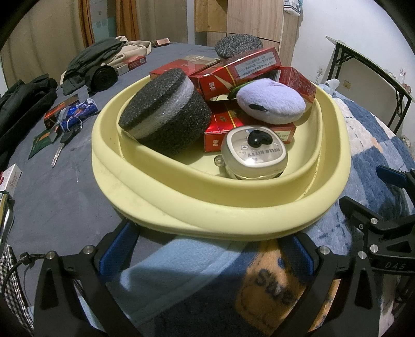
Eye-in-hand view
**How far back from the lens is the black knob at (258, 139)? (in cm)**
9.5 cm

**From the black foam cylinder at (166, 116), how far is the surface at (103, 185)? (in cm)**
5.8 cm

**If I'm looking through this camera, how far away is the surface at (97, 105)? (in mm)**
199 mm

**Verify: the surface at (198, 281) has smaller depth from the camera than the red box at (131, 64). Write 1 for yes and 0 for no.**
1

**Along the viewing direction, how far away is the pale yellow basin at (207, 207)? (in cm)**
6.9 cm

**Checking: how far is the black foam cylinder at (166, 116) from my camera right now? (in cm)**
8.9 cm

